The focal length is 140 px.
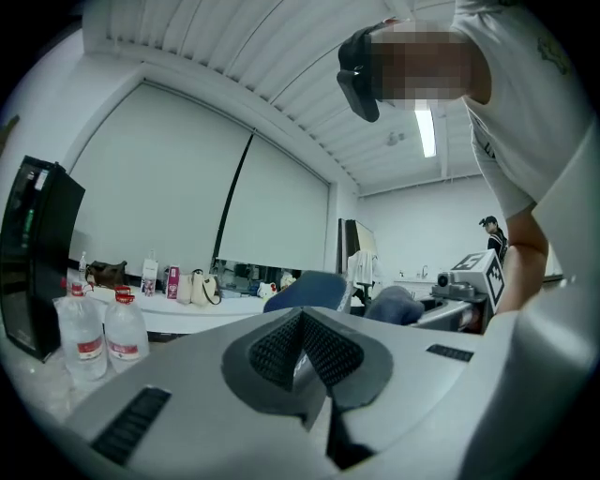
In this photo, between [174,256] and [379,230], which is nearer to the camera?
[174,256]

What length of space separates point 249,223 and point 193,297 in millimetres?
1007

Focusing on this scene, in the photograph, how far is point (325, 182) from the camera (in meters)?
2.818

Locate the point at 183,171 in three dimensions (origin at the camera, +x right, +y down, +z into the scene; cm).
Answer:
(-124.6, -73.0, 114.4)

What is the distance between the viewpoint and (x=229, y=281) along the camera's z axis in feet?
4.938

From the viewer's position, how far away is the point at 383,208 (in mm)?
2976

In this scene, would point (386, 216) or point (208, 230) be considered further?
point (386, 216)

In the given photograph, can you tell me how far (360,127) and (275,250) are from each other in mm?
2275

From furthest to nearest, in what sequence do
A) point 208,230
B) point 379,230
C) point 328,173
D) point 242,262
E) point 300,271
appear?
point 379,230 → point 328,173 → point 300,271 → point 242,262 → point 208,230

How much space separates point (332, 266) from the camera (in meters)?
2.465

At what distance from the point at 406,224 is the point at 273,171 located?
9.124ft

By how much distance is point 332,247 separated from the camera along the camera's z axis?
2.549m

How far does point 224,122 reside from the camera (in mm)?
1414

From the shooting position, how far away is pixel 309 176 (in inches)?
98.17

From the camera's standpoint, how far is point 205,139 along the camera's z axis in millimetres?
1277

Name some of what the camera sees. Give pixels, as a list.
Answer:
- black cabinet (34, 253)
- chair (307, 289)

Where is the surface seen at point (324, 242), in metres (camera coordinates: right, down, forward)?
(0.441, 0.041, 2.643)

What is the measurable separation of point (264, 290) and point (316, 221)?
4.827 ft
